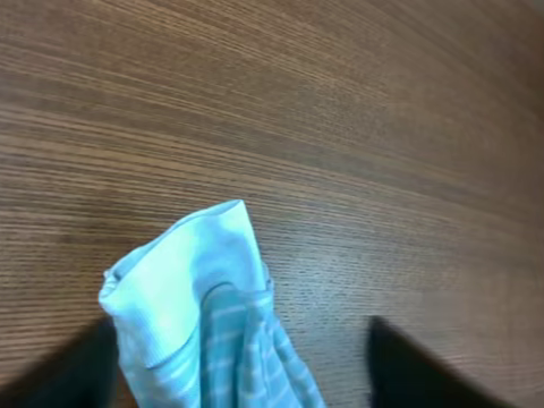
### Would a 2 inches advance of the TCP along its approach vector fall short of the pale blue-white striped garment near (210, 356)?
no

### Relative to where the hand is now, is the pale blue-white striped garment near (210, 356) left or right?
left

